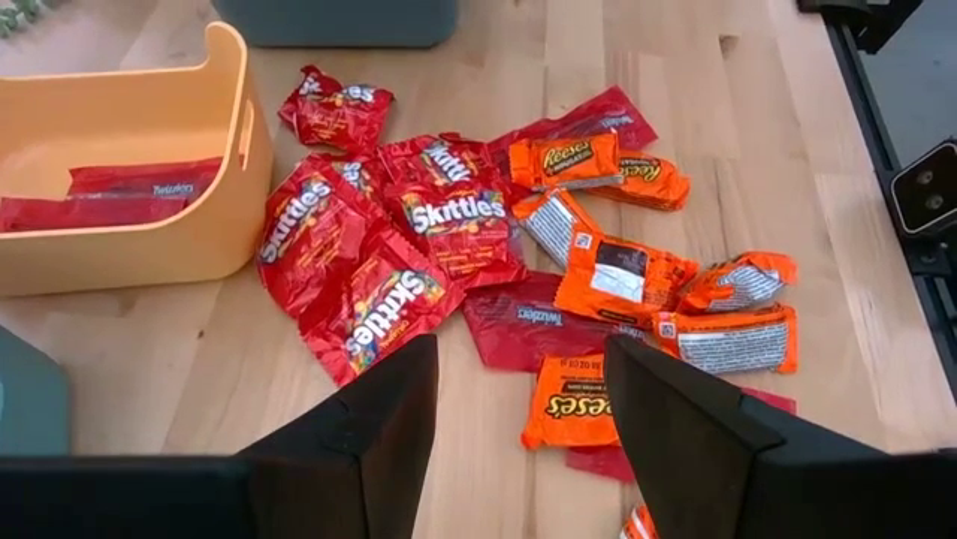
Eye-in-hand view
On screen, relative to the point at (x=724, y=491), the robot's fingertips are higher.
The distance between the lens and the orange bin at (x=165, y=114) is 32.0 centimeters.
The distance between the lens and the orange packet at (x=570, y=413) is 24.1 centimeters.
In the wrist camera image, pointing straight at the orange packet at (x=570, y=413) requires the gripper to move down.
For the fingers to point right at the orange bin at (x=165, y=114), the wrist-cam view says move up.
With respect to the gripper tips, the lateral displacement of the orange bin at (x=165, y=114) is 22.3 centimeters to the left.
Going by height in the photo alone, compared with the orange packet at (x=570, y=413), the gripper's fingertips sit higher.
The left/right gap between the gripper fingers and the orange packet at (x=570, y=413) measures 3.3 centimeters to the right.
